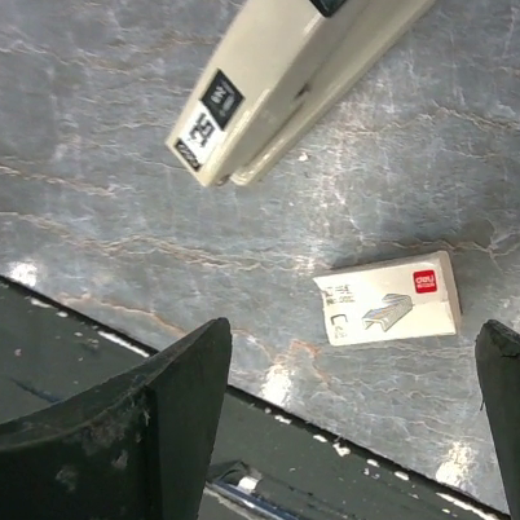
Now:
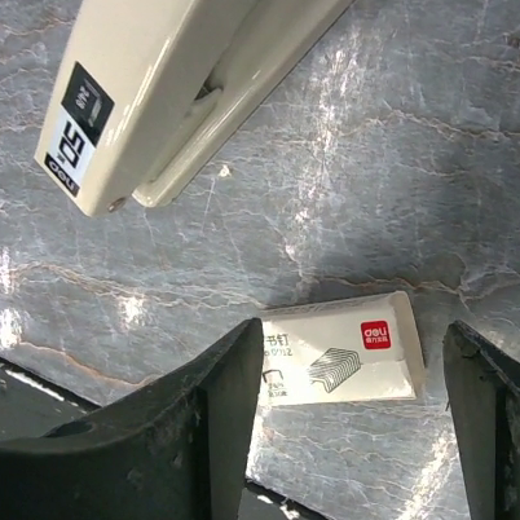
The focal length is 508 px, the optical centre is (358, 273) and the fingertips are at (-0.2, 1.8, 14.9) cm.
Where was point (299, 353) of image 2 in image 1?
[361, 299]
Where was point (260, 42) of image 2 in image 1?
[341, 56]
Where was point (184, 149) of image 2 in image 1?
[275, 139]
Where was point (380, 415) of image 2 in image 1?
[423, 357]
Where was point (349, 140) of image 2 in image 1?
[405, 131]
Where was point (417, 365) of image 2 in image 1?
[455, 310]
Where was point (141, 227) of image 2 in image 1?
[230, 203]
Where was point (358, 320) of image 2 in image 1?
[411, 270]
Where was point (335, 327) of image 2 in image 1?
[392, 277]
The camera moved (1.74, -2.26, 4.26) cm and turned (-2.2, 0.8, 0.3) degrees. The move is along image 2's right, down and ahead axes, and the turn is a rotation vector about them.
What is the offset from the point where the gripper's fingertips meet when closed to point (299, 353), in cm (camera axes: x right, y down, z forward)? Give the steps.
In image 1: (361, 299)
Lens distortion: small
With the camera's turn undone = (361, 299) rotated by (2.2, -0.8, -0.3) degrees = (354, 279)
Shift in y = 279 - 353 = -74 px
Pixels from centre = 279 - 273 = 6 px
Depth = (focal length * move down - pixels from centre * move ahead) / shift = (508 * (-2.26) - 6 * 4.26) / (-74) = (-1148.08 - 25.56) / (-74) = -1173.64 / (-74) = 15.9 cm
Right of the camera = (x - centre x) * depth / focal length = (299 - 358) * 15.9 / 508 = -1.8 cm
Down from the camera = (y - centre y) * depth / focal length = (353 - 273) * 15.9 / 508 = 2.5 cm
Offset = (right, down, depth) - fingertips = (-1.8, 2.5, 15.9) - (-0.2, 1.8, 14.9) = (-1.6, 0.7, 1.0) cm
Would the fingertips close on that exact spot? maybe
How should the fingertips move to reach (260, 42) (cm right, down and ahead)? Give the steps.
In image 1: (341, 56)
Lens distortion: small
With the camera's turn undone = (341, 56) rotated by (2.2, -0.8, -0.3) degrees = (332, 33)
Shift in x = 332 - 260 = 72 px
Pixels from centre = 332 - 358 = -26 px
Depth = (focal length * move right - pixels from centre * move ahead) / shift = (508 * 1.74 - (-26) * 4.26) / 72 = (883.92 - (-110.76)) / 72 = 994.68 / 72 = 13.8 cm
Right of the camera = (x - centre x) * depth / focal length = (260 - 358) * 13.8 / 508 = -2.7 cm
Down from the camera = (y - centre y) * depth / focal length = (42 - 273) * 13.8 / 508 = -6.3 cm
Offset = (right, down, depth) - fingertips = (-2.7, -6.3, 13.8) - (-0.2, 1.8, 14.9) = (-2.5, -8.1, -1.1) cm
Would the fingertips close on that exact spot? no
